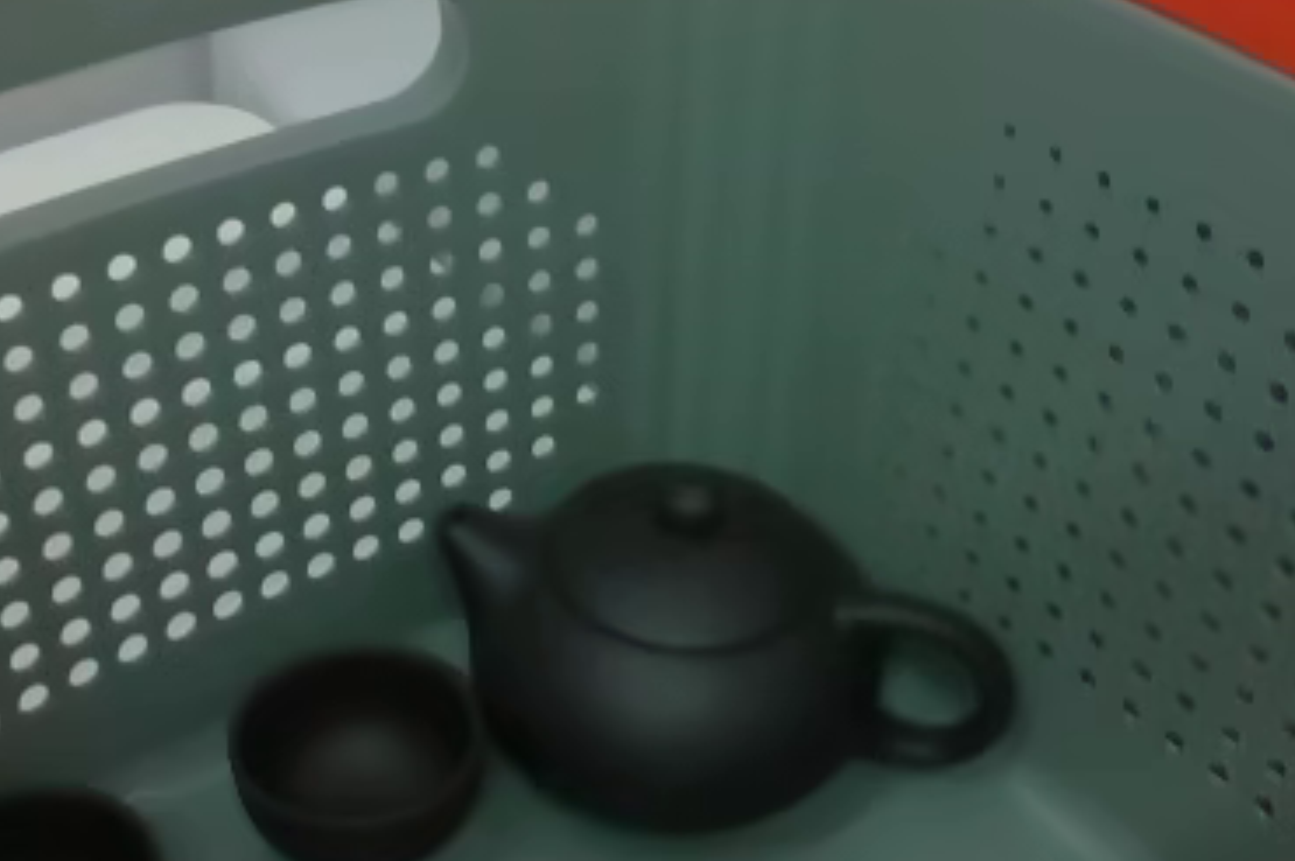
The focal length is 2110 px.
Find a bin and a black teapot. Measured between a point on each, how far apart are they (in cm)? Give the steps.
Bin: pixel (1209, 362), depth ≈ 35.6 cm
Black teapot: pixel (684, 659), depth ≈ 40.0 cm
Gap in the image plane ≈ 10.4 cm
Depth gap = 40.0 − 35.6 = 4.4 cm
Total distance = √(gap in the image plane² + depth gap²) = √(10.4² + 4.4²) = 11.3 cm
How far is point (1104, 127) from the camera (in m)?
0.36
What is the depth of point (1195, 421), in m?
0.36
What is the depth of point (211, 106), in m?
0.62
